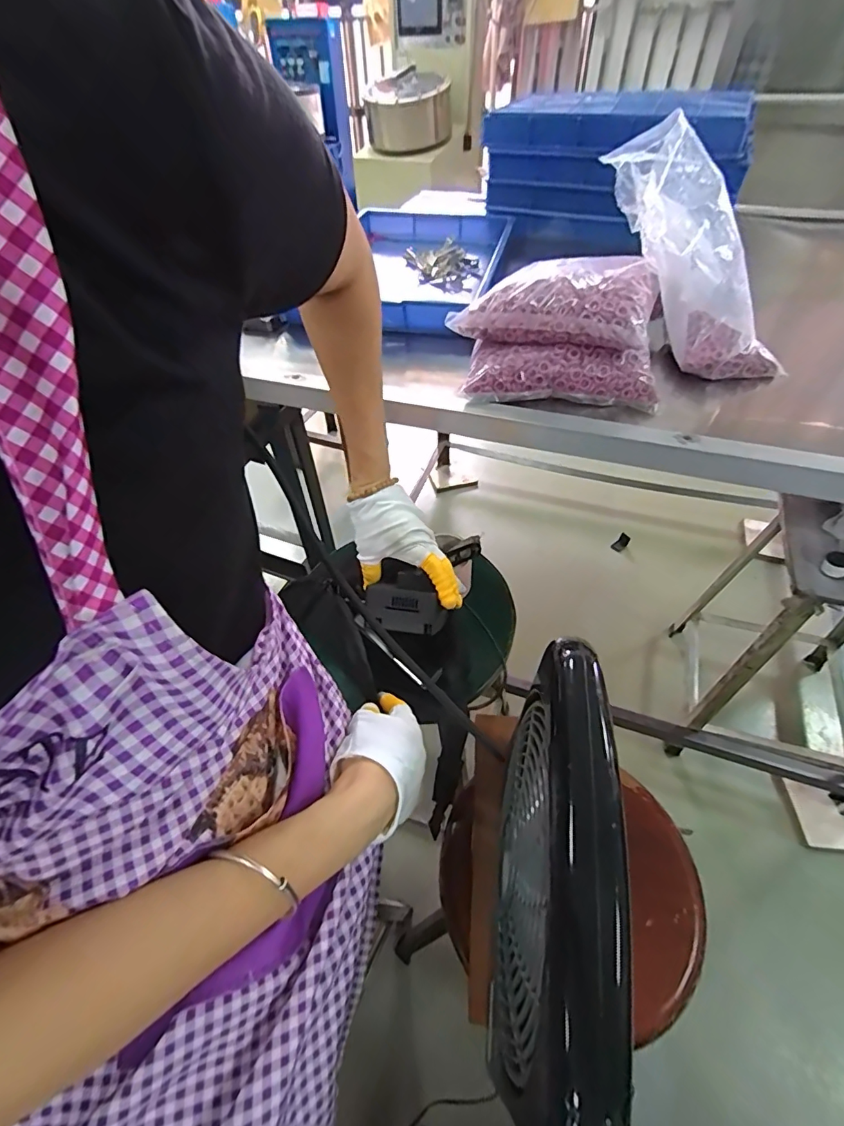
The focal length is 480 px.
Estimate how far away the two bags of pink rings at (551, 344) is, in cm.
50.8
